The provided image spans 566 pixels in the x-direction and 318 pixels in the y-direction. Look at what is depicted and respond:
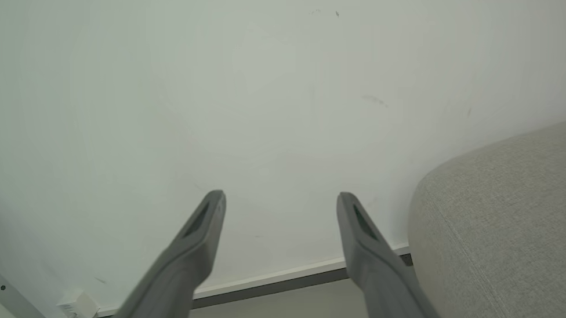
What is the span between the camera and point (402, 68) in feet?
1.688

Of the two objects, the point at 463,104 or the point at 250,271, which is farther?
the point at 250,271

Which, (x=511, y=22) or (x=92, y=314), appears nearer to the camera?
(x=511, y=22)

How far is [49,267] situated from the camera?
838 mm

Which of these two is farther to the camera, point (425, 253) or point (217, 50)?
point (217, 50)

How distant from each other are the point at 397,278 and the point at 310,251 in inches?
26.56

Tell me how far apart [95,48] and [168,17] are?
17.0cm

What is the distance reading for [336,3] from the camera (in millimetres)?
488

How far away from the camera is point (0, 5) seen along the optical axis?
547 mm

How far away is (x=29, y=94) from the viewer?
24.27 inches

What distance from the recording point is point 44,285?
0.880 m

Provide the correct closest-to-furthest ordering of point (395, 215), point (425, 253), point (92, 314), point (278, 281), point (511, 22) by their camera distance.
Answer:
point (425, 253) < point (511, 22) < point (395, 215) < point (278, 281) < point (92, 314)

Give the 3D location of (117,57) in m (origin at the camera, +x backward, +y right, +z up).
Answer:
(-0.565, -0.327, 0.200)

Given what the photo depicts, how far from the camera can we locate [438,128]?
0.551 metres

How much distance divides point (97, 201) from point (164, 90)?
0.370 meters

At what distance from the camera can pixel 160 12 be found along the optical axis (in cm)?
52.5

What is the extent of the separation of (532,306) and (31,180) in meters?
0.997

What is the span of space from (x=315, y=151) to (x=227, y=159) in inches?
7.66

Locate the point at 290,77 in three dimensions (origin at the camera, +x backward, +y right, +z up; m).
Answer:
(-0.543, 0.013, 0.151)

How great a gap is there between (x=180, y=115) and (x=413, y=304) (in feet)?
1.975

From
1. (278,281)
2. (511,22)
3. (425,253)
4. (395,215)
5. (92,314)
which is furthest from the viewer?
(92,314)

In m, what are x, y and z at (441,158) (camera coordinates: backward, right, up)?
(-0.574, 0.323, 0.001)

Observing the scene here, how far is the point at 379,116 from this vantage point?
0.554 m
